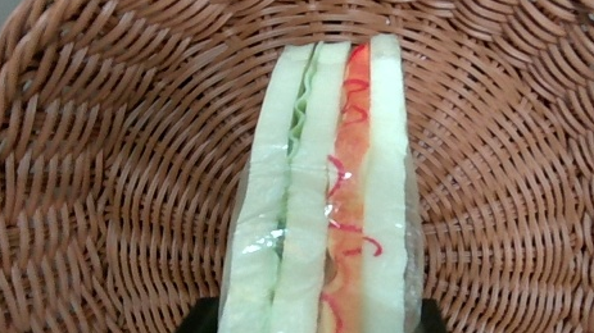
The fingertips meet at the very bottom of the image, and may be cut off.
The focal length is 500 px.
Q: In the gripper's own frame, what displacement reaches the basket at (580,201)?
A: 112 millimetres to the right, 24 millimetres up, 62 millimetres forward
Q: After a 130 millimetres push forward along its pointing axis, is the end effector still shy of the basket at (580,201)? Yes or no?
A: No
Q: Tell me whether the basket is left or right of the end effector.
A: right
